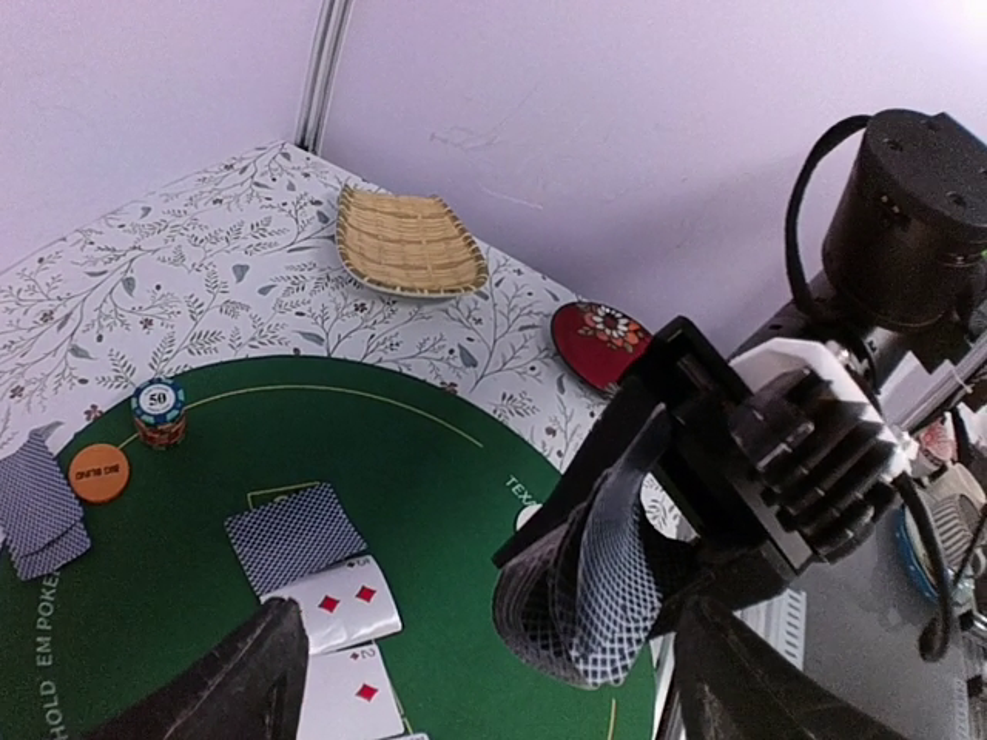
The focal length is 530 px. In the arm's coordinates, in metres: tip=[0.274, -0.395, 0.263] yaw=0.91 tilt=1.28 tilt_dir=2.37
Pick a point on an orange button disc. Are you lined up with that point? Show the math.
Orange button disc: at (101, 469)
Spot straight below the gripper: (350, 732)
Gap right in the picture ≈ -0.209 m
Gap up in the picture ≈ 0.133 m
Picture right, in the arm's axes = (cos(yaw), sin(yaw)) = (cos(0.91), sin(0.91)) = (0.614, 0.790)
Picture up, in the arm's axes = (-sin(yaw), cos(yaw)) = (-0.790, 0.614)
Move = gap right × picture right + gap up × picture up = -0.209 × (0.614, 0.790) + 0.133 × (-0.790, 0.614) = (-0.233, -0.083) m
Goal = tip + move = (0.274, -0.395) + (-0.233, -0.083) = (0.041, -0.478) m
Length of the move = √((-0.233)² + (-0.083)²) = 0.247 m
Lined up (within 0.02 m)? 0.247 ≥ 0.02, so no
